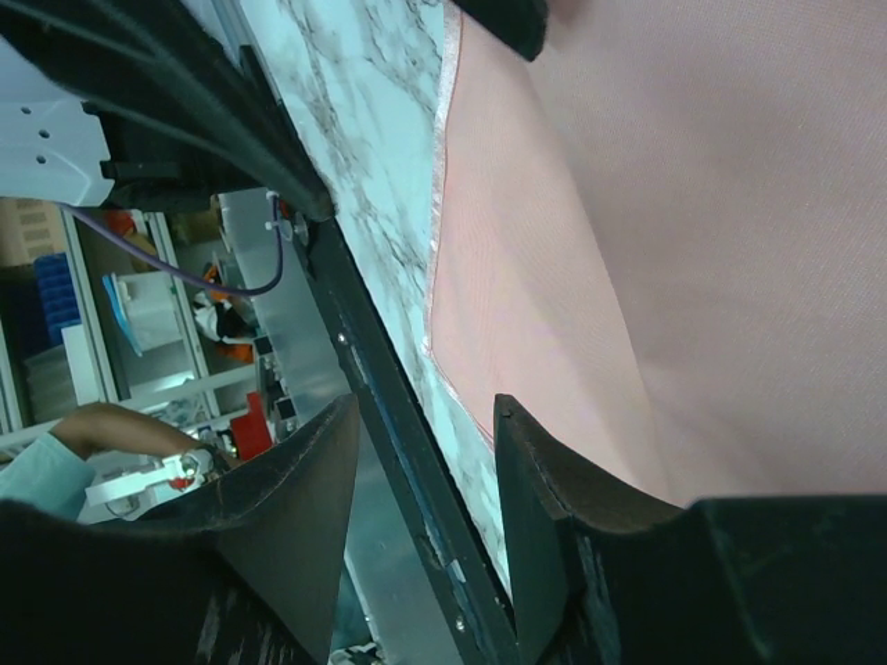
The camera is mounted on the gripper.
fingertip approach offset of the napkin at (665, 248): 2.9 centimeters
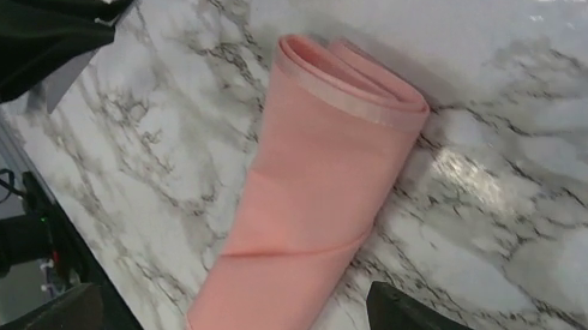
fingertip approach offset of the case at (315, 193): 9.2 centimeters
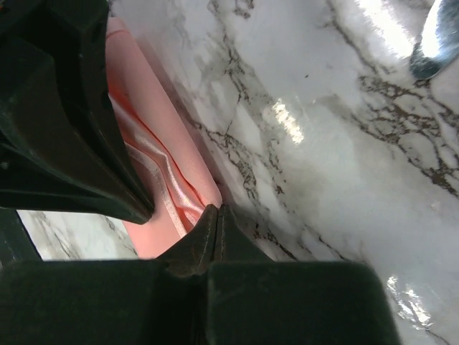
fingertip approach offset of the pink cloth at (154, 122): 3.8 centimeters
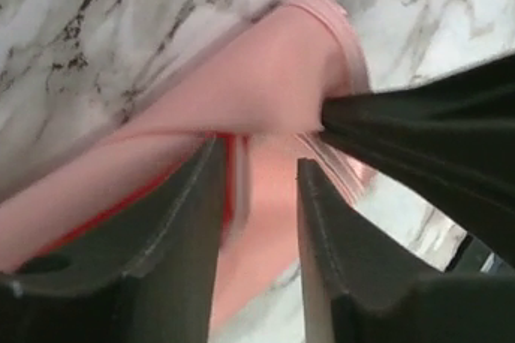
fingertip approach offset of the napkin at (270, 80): 2.8 centimeters
